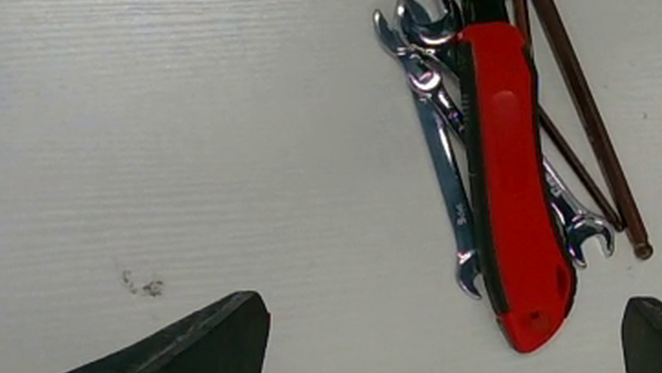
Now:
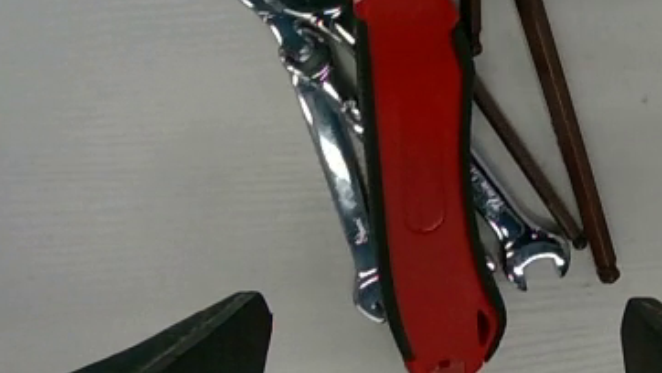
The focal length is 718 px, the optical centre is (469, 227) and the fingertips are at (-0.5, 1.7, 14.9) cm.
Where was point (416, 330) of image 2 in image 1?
[510, 281]
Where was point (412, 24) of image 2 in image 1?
[498, 42]
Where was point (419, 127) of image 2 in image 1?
[508, 110]
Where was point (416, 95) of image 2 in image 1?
[505, 88]
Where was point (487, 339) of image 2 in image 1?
[564, 293]
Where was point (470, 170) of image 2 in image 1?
[541, 155]
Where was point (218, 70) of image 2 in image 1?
[366, 97]
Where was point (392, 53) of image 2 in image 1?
[486, 62]
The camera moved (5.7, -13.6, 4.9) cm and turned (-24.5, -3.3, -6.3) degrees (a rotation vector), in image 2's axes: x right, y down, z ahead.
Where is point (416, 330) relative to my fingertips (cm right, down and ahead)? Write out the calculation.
Match in image 1: (510, 281)
Lens distortion: small
Corrected for the turn = (510, 281) rotated by (24.5, 3.3, 6.3) degrees = (567, -30)
Shift in y = -30 - 330 = -360 px
Pixels from centre = -30 - 227 = -257 px
Depth = (focal length × move down - pixels from centre × move ahead) / shift = (718 × (-13.6) - (-257) × 4.9) / (-360) = (-9764.8 - (-1259.3)) / (-360) = -8505.5 / (-360) = 23.6 cm
Right of the camera = (x - centre x) × depth / focal length = (416 - 469) × 23.6 / 718 = -1.7 cm
Down from the camera = (y - centre y) × depth / focal length = (330 - 227) × 23.6 / 718 = 3.4 cm
From the fingertips = (right, down, depth) - fingertips = (-1.7, 3.4, 23.6) - (-0.5, 1.7, 14.9) = (-1.2, 1.7, 8.7) cm
Between the fingers? no
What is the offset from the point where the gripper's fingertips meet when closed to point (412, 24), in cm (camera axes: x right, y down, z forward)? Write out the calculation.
Match in image 1: (498, 42)
Lens distortion: small
Corrected for the turn = (498, 42) rotated by (24.5, 3.3, 6.3) degrees = (598, -346)
Shift in y = -346 - 24 = -370 px
Pixels from centre = -346 - 227 = -573 px
Depth = (focal length × move down - pixels from centre × move ahead) / shift = (718 × (-13.6) - (-573) × 4.9) / (-370) = (-9764.8 - (-2807.7)) / (-370) = -6957.1 / (-370) = 18.8 cm
Right of the camera = (x - centre x) × depth / focal length = (412 - 469) × 18.8 / 718 = -1.5 cm
Down from the camera = (y - centre y) × depth / focal length = (24 - 227) × 18.8 / 718 = -5.3 cm
From the fingertips = (right, down, depth) - fingertips = (-1.5, -5.3, 18.8) - (-0.5, 1.7, 14.9) = (-1.0, -7.0, 3.9) cm
Between the fingers? no
